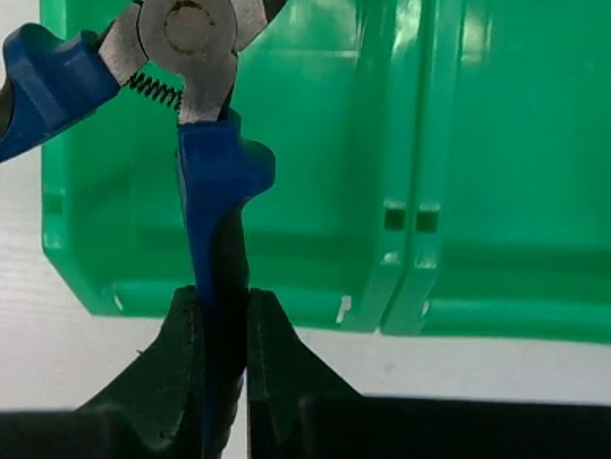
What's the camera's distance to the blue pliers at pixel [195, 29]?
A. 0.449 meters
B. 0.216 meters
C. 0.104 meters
C.
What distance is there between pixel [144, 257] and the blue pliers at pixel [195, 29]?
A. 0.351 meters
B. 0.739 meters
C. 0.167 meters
C.
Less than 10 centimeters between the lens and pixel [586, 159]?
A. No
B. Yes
A.
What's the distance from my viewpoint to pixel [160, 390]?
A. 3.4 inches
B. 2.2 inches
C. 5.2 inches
A.
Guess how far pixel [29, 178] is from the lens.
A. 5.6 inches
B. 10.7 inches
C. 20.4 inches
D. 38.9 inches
B.
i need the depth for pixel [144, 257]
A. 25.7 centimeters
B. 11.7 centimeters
A.
